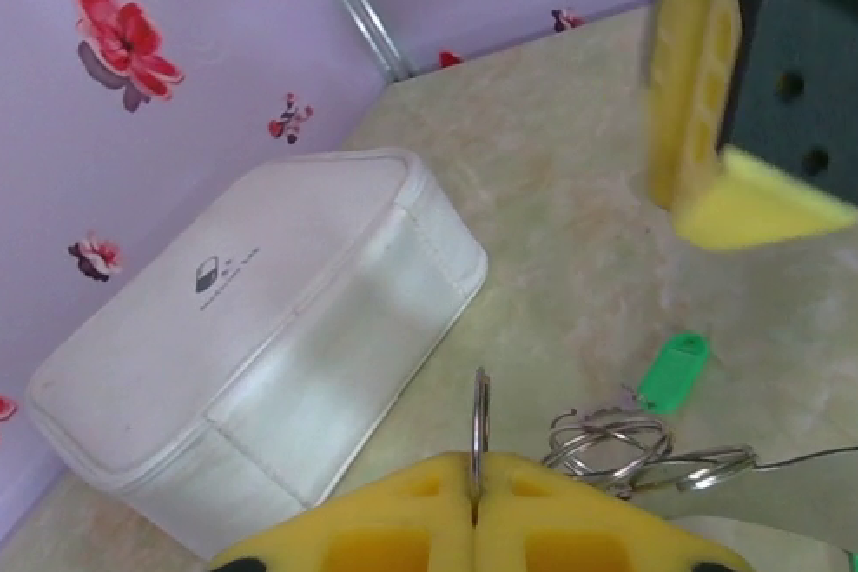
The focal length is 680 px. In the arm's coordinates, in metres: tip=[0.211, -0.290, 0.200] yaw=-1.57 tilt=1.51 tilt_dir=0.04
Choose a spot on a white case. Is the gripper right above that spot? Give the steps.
White case: at (214, 399)
Spot straight below the gripper: below the picture
Gap right in the picture ≈ -0.196 m
Gap up in the picture ≈ 0.165 m
Picture right, in the arm's axes = (cos(yaw), sin(yaw)) = (cos(-1.57), sin(-1.57)) = (0.001, -1.000)
Picture up, in the arm's axes = (-sin(yaw), cos(yaw)) = (1.000, 0.001)
Move = gap right · picture right + gap up · picture up = -0.196 · (0.001, -1.000) + 0.165 · (1.000, 0.001) = (0.165, 0.196) m
Target = tip + move = (0.211, -0.290) + (0.165, 0.196) = (0.376, -0.094) m
Length of the move = √(0.165² + 0.196²) = 0.256 m
Lined up (within 0.02 m)? 0.256 ≥ 0.02, so no
